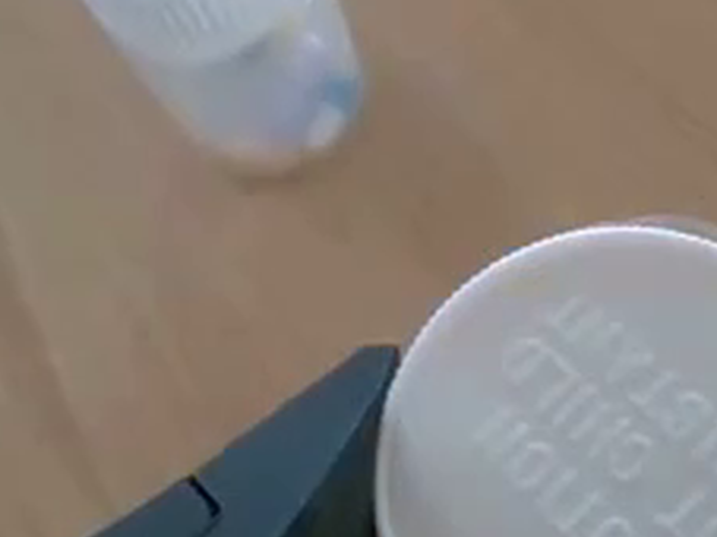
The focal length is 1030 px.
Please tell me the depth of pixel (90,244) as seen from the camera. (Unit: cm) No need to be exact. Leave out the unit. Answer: 19
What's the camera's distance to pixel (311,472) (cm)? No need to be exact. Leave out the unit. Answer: 8
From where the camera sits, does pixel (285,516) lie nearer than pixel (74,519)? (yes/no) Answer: Yes.
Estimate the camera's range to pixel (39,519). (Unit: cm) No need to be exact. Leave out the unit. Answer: 18
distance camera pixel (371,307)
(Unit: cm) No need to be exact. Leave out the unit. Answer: 18
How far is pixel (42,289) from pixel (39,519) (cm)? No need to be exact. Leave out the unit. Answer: 4
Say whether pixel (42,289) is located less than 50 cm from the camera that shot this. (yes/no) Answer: Yes.
